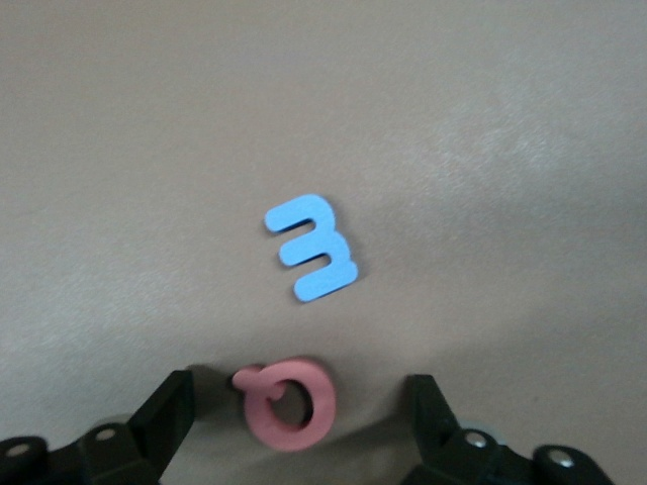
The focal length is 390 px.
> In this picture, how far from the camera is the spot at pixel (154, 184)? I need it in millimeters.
152 mm.
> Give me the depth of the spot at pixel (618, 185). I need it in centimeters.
14.8 cm.
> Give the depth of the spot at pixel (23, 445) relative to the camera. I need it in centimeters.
Its depth is about 9.9 cm.
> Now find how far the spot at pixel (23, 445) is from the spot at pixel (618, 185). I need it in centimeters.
Close to 20.8 cm.
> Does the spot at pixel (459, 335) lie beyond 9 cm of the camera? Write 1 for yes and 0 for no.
1
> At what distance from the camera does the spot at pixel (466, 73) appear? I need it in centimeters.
Roughly 15.2 cm.
